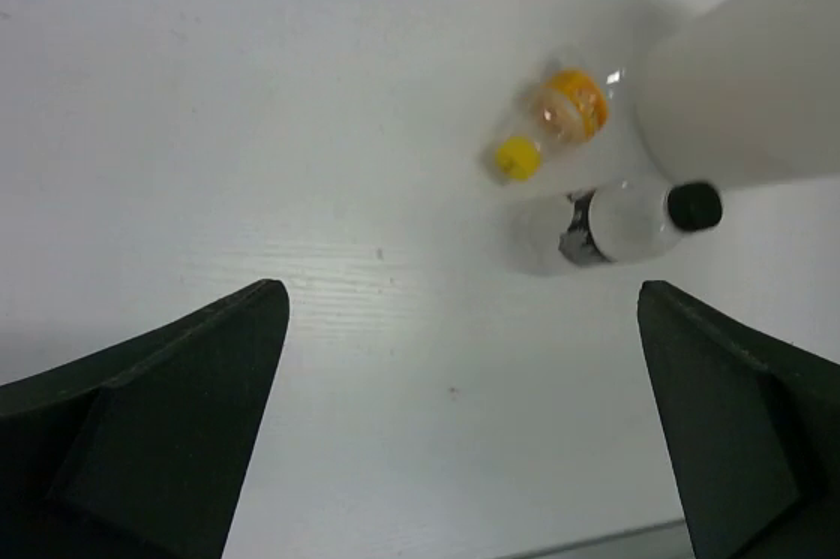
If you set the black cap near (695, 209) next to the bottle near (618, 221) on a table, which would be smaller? The black cap
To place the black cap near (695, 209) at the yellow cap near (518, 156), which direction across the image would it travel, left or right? Left
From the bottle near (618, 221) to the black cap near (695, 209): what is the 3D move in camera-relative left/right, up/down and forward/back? Right by 36 millimeters / up by 6 millimeters / back by 36 millimeters
